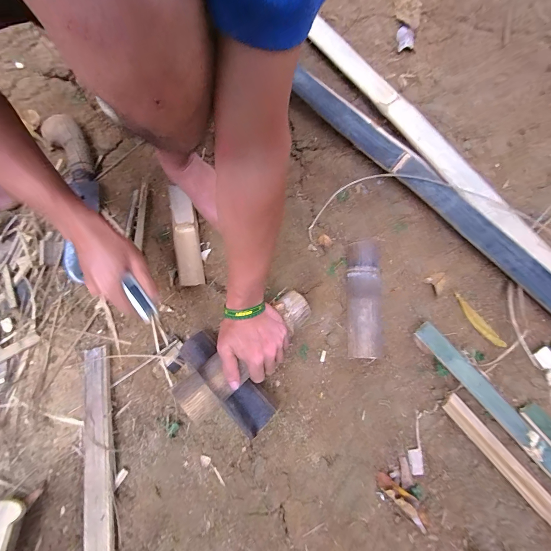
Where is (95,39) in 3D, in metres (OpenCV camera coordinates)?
(-0.096, -0.125, 0.152)

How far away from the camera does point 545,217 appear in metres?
0.530

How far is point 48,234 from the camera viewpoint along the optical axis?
56.4cm

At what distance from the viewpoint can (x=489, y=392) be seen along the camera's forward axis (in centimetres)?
46.0

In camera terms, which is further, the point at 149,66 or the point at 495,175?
the point at 495,175

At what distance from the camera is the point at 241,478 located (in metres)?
0.449

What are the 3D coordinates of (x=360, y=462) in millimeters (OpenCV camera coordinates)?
(133, 293, 449)

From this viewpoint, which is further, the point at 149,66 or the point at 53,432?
the point at 53,432

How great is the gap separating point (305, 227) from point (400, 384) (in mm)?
333

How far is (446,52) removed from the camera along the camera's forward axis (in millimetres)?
658

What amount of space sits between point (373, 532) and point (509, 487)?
222 millimetres

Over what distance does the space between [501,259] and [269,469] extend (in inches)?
20.50

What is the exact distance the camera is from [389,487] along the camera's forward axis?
44.2 centimetres

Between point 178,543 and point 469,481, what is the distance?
45.7 cm

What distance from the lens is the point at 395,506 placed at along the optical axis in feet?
1.442

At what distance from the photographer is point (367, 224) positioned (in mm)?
573

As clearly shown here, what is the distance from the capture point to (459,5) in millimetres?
681

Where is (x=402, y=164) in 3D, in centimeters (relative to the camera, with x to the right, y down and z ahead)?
(23.8, -20.7, 53.5)

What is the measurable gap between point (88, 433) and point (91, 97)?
69.9 centimetres

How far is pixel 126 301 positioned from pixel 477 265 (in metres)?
0.603

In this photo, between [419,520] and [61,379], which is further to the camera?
[61,379]

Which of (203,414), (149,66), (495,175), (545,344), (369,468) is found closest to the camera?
(149,66)

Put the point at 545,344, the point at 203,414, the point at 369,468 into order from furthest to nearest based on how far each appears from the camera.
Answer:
1. the point at 545,344
2. the point at 369,468
3. the point at 203,414
